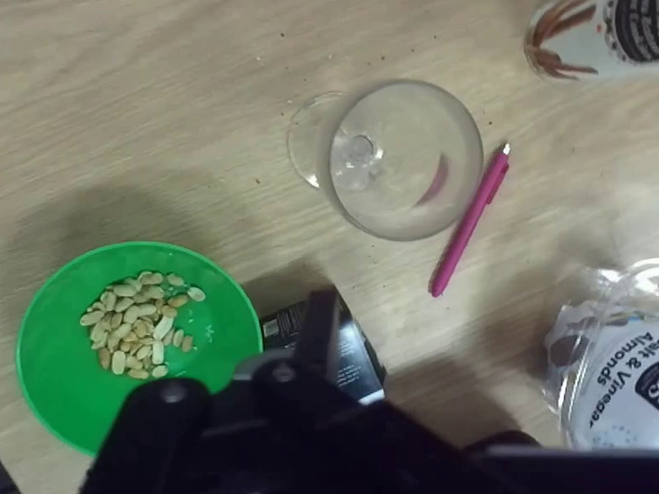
Question: whether the point at 300,416 is farther from the viewer than the point at 508,287
Return a boolean.
Answer: False

Question: whether the point at 344,136 is farther from the viewer than the point at 420,257
Return a boolean.
Answer: False

Question: whether the point at 567,477 is farther from the viewer than the point at 117,139
Return a boolean.
Answer: False

Question: Compute the depth of the point at 278,471 in camera coordinates. Tell me briefly.
Answer: Depth: 11.9 centimetres.

Question: How far do you reckon the point at 508,287 is from the point at 344,136? Answer in a sentence.
Answer: I get 31.8 centimetres.

